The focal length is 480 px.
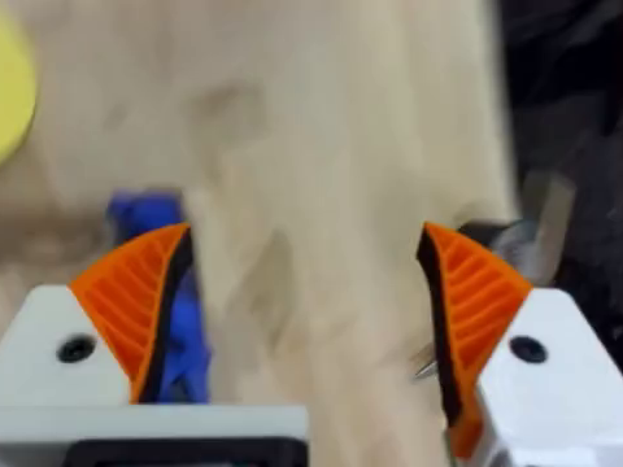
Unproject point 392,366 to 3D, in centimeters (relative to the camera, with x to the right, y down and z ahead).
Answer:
(7.7, 12.7, 45.9)

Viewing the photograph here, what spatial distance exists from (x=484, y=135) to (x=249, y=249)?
0.291m

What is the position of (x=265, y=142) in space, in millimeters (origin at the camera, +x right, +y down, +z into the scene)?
(-35, -69, 352)

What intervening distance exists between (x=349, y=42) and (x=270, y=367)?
269 millimetres

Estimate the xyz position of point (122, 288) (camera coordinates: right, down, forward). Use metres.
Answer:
(-0.054, 0.016, 0.133)

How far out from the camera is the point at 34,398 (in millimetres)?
97

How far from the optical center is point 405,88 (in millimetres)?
426

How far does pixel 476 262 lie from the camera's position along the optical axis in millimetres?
146

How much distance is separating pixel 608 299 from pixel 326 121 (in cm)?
310.1

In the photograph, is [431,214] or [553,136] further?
[553,136]

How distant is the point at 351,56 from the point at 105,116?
0.202 meters

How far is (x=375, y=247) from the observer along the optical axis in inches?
16.96

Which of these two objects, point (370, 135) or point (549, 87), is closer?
point (370, 135)

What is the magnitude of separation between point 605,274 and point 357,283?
2.971 m

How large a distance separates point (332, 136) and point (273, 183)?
0.067 m

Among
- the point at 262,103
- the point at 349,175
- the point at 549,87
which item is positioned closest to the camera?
the point at 262,103

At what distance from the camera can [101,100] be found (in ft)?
0.924

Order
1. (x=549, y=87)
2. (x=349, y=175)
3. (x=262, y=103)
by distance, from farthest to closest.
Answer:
(x=549, y=87) → (x=349, y=175) → (x=262, y=103)

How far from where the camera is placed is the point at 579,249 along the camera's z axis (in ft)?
8.698

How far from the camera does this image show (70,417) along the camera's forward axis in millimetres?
93

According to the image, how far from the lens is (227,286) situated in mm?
348

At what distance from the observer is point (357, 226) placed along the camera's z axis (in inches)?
16.36

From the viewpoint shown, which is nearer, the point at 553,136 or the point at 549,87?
the point at 549,87
